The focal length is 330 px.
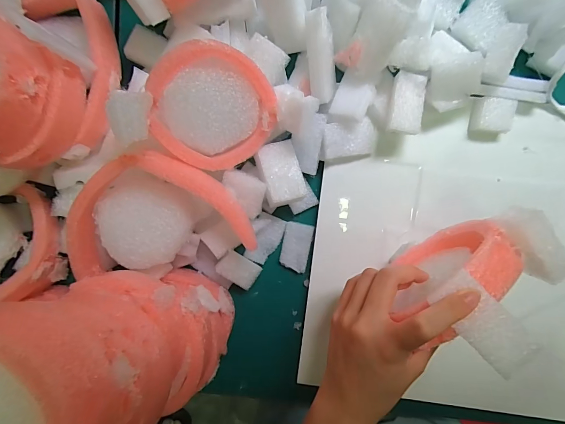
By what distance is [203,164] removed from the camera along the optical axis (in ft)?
0.883

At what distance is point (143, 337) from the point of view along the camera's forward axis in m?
0.201

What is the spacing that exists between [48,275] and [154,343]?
17.2 cm

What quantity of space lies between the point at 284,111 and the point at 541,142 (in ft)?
0.784

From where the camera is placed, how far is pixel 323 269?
32.8cm

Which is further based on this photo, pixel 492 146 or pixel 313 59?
pixel 492 146

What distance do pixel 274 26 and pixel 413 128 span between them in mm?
146

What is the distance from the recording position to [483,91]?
0.285 metres

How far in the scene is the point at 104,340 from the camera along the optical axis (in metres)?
0.172

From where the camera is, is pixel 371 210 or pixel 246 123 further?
pixel 371 210

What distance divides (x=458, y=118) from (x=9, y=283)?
1.368 feet

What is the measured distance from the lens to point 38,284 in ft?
0.962

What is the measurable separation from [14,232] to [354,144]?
1.084 ft

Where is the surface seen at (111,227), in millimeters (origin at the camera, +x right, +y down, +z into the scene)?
(-141, 13, 272)

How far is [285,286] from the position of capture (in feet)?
1.103

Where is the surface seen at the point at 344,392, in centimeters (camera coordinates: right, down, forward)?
(4.4, 12.8, 23.4)

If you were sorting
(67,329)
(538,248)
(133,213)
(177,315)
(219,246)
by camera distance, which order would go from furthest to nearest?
(219,246) → (133,213) → (177,315) → (538,248) → (67,329)

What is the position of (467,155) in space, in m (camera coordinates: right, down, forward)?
(0.172, -0.053, 0.307)

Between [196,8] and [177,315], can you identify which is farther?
[196,8]

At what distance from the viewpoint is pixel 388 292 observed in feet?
0.732

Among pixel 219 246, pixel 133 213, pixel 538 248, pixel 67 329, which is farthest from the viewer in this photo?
pixel 219 246

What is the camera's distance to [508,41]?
0.249 metres

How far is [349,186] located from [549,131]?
18.7 cm
